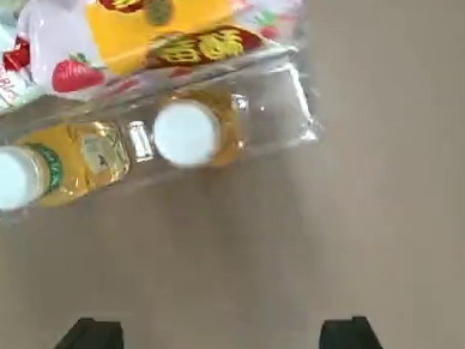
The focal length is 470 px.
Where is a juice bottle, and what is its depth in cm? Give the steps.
Position in the image: (56, 164)
Opposite edges: (35, 132), (62, 203)
Apparent span = √((62 − 35)² + (203 − 132)²) = 76 px
True span ≈ 5.7 cm
Distance from the camera = focal length × true span / apparent span = 470 × 5.7 / 76 = 35.2 cm
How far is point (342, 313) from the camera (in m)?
0.467
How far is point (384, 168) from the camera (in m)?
0.444
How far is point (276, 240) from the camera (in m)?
0.459
